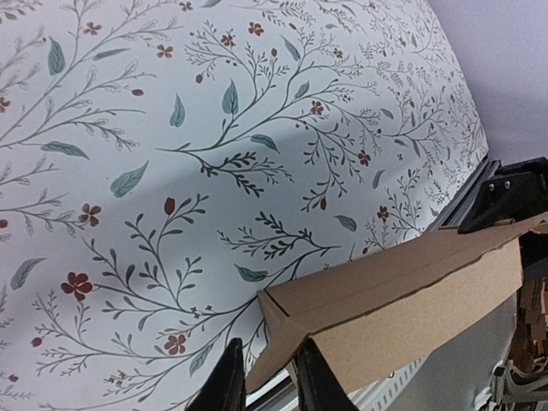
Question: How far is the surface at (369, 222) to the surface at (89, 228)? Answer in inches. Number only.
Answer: 9.8

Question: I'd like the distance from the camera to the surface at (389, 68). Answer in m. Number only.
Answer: 0.346

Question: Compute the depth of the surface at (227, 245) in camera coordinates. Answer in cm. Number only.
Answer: 20.7

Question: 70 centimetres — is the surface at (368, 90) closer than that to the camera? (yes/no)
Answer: yes

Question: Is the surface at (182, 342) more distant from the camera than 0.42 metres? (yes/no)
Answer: no

